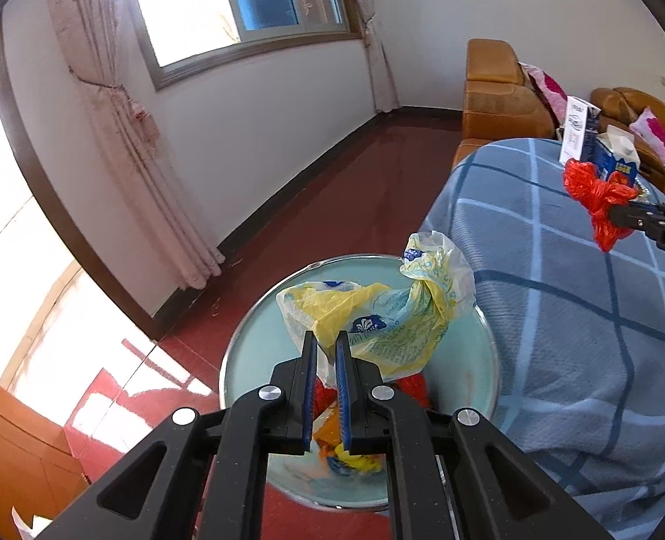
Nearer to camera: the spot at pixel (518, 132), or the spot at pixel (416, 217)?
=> the spot at pixel (518, 132)
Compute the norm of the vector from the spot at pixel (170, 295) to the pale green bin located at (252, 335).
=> around 984 millimeters
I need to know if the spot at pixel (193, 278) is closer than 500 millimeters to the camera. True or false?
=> false
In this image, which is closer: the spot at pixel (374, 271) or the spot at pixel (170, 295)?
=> the spot at pixel (374, 271)
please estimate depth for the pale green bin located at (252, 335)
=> around 240 millimeters
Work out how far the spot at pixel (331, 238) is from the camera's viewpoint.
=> around 1300 millimeters
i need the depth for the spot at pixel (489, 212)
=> around 267 millimeters
